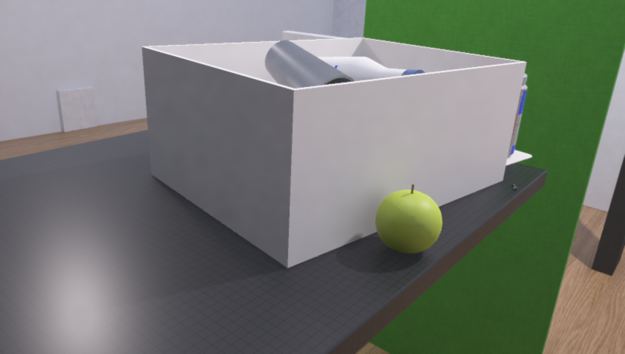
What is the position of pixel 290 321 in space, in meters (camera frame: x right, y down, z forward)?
(-0.017, 0.116, 0.398)

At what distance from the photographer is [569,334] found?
1.690 metres

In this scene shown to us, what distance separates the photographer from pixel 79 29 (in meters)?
3.454

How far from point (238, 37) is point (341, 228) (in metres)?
4.220

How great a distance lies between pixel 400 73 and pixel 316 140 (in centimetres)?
19.7

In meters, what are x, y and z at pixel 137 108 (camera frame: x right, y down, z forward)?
(-1.391, -0.548, 3.939)

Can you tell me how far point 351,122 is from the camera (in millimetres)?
468

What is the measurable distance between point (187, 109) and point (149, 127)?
0.118 metres

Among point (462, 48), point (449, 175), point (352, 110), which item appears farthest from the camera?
point (462, 48)

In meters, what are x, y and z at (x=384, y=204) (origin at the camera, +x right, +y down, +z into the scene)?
(0.072, 0.028, 0.499)

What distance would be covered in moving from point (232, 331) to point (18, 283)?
0.199 metres

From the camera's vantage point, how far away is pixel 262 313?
40.6 centimetres

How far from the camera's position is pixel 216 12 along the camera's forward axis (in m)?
4.219

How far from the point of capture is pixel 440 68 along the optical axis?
75.8 centimetres

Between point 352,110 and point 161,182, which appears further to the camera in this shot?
point 161,182

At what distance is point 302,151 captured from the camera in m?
0.438

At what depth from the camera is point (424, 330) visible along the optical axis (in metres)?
1.447

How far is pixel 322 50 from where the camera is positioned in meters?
0.809

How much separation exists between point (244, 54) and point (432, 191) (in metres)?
0.330

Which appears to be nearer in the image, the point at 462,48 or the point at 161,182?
the point at 161,182

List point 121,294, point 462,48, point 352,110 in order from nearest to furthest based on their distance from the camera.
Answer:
point 121,294 < point 352,110 < point 462,48

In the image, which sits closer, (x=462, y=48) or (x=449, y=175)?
(x=449, y=175)

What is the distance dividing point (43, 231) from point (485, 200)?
0.525 metres
